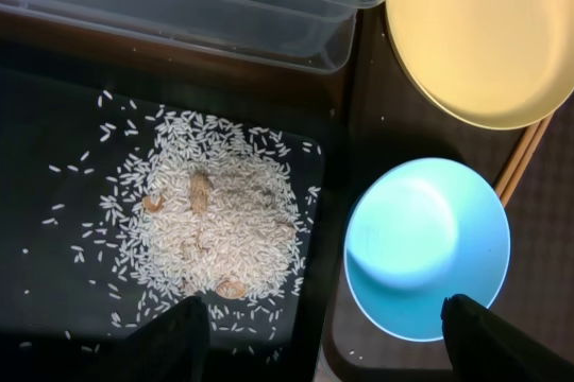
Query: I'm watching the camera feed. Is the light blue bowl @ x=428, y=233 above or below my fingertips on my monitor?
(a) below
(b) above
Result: (b) above
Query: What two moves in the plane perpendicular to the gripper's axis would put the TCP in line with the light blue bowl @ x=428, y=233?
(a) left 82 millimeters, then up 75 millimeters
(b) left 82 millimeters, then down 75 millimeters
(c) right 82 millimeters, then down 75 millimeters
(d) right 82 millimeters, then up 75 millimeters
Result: (c) right 82 millimeters, then down 75 millimeters
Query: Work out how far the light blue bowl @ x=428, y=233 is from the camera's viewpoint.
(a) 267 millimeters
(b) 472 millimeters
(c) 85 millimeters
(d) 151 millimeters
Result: (a) 267 millimeters
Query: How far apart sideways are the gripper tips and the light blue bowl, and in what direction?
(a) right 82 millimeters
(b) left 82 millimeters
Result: (a) right 82 millimeters
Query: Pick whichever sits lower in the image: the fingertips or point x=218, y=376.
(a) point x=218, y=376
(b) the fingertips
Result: (a) point x=218, y=376
